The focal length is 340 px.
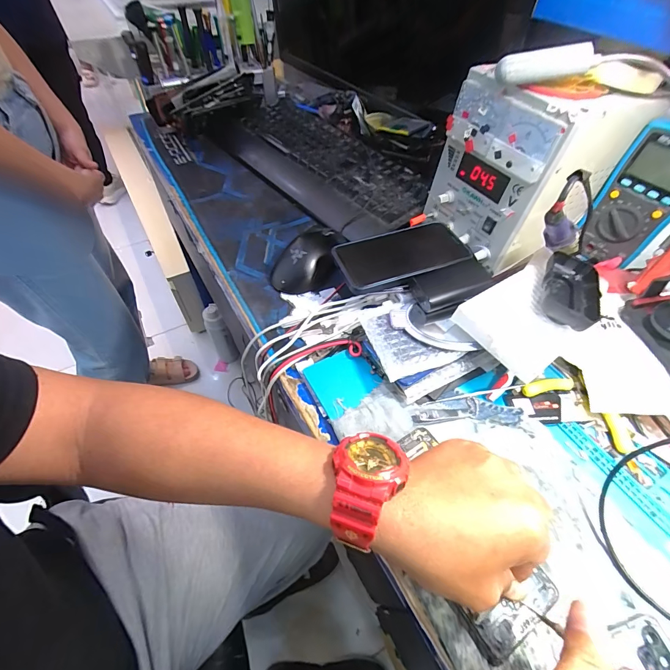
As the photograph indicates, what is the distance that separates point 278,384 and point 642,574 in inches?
14.29

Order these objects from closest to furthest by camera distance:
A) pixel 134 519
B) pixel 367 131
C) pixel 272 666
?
pixel 134 519, pixel 367 131, pixel 272 666

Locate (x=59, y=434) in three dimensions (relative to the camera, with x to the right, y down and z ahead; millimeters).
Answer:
(-197, 72, 247)

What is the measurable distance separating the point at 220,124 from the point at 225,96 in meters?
0.05

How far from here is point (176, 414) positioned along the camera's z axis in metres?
0.25

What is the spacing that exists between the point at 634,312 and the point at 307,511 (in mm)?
418

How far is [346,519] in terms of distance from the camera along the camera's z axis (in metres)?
0.20

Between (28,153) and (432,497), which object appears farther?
(28,153)

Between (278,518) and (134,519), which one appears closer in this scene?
(134,519)

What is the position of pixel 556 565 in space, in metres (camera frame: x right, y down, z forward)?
(0.176, 0.183, 0.274)

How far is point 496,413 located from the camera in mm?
350

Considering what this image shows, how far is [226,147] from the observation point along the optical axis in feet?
2.22

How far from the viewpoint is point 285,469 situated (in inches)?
9.08

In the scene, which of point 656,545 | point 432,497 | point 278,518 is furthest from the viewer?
point 278,518

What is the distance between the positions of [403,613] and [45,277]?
785mm

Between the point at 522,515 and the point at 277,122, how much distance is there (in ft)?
2.49

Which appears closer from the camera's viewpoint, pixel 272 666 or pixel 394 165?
pixel 394 165

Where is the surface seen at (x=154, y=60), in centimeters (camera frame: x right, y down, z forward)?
(-34.8, -53.1, 66.6)

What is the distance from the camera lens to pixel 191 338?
55.53 inches

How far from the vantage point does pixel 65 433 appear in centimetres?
24.9

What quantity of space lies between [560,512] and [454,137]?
1.377 ft

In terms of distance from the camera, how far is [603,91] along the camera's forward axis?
35.0 centimetres

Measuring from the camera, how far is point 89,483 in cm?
26.9
